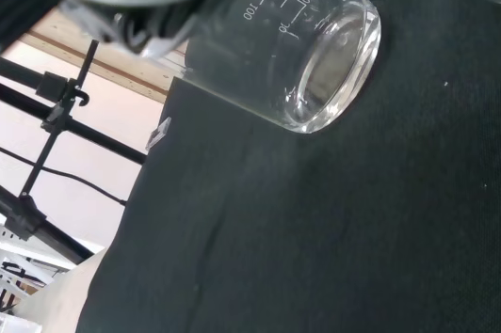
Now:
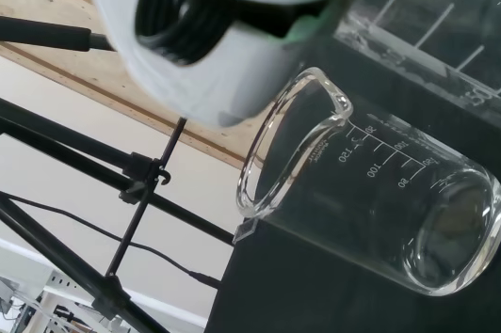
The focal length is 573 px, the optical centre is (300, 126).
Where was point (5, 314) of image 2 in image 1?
out of view
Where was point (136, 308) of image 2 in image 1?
[52, 226]
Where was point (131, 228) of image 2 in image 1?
[44, 151]
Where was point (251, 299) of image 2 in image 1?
[157, 193]
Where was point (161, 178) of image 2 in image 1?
[78, 99]
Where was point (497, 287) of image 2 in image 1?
[365, 108]
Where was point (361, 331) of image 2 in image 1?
[246, 189]
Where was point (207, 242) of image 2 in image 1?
hidden
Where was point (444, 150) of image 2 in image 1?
out of view
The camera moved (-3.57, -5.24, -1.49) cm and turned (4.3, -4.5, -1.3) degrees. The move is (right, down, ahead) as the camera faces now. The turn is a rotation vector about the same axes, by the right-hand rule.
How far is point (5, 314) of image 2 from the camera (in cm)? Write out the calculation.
Match in image 1: out of view, so can't triangulate
Estimated depth ~ 259.3 cm
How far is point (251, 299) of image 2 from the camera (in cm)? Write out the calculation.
Match in image 1: (157, 193)
Lens distortion: small
Corrected for the turn = (157, 193) rotated by (-4.3, 4.5, 1.3) degrees = (201, 233)
Shift in y = 233 - 299 = -66 px
Pixels from centre = 233 - 126 = 107 px
Depth = (focal length * move down - pixels from centre * move ahead) / shift = (573 * (-5.24) - 107 * (-1.49)) / (-66) = (-3002.52 - (-159.43)) / (-66) = -2843.09 / (-66) = 43.1 cm
